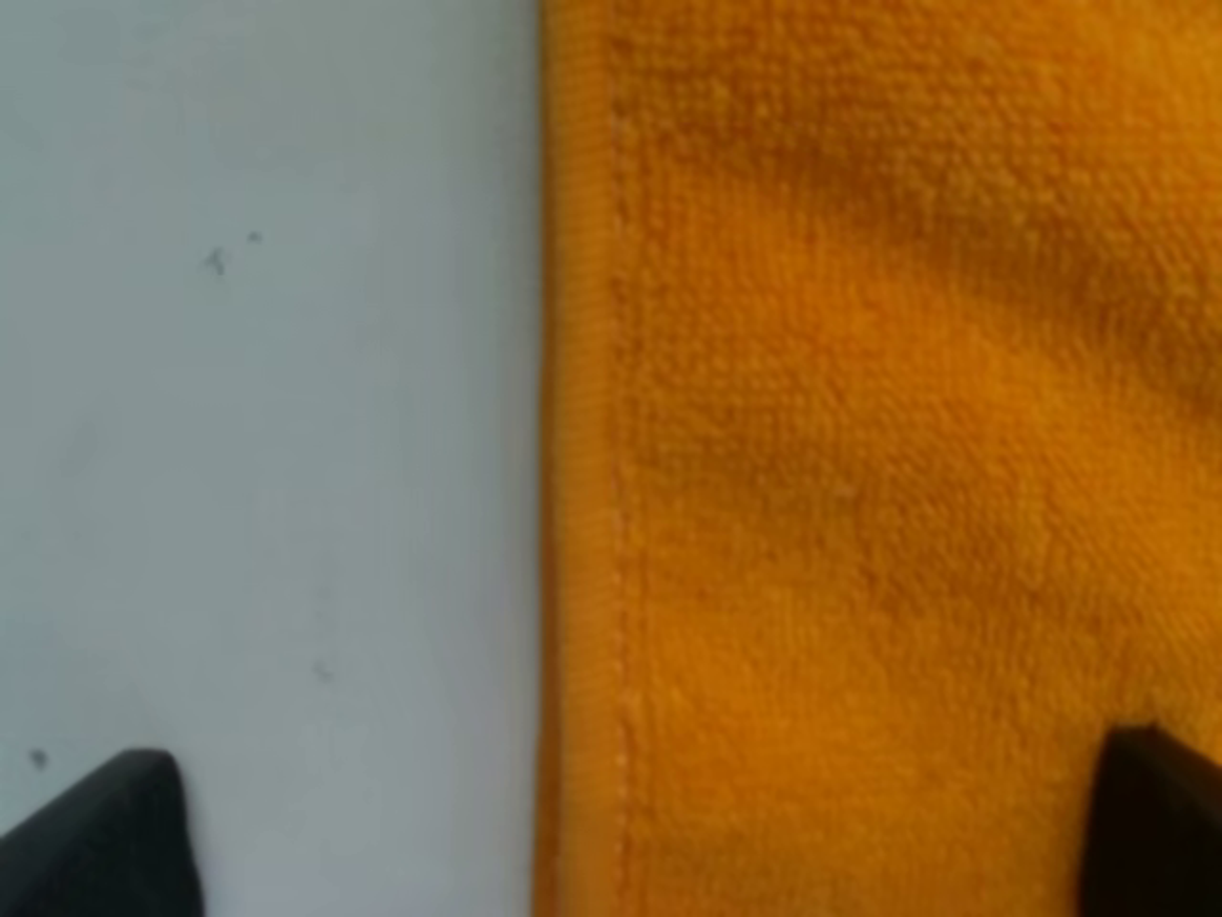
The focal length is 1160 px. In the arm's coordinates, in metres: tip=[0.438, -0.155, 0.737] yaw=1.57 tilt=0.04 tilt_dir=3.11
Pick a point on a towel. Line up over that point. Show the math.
Towel: pixel (884, 253)
Where the gripper would land: (639, 750)
Gap right in the picture: about 0.020 m
Gap up in the picture: about 0.052 m
Picture right, in the arm's axes = (cos(yaw), sin(yaw)) = (cos(1.57), sin(1.57)) = (0.001, 1.000)
Picture up, in the arm's axes = (-sin(yaw), cos(yaw)) = (-1.000, 0.001)
Move = gap right * picture right + gap up * picture up = 0.020 * (0.001, 1.000) + 0.052 * (-1.000, 0.001) = (-0.052, 0.020) m
New position = tip + move = (0.438, -0.155) + (-0.052, 0.020) = (0.386, -0.135) m
Length of the move = sqrt((-0.052)^2 + 0.020^2) = 0.056 m
Already lined up (within 0.02 m)? 0.056 >= 0.02, so no
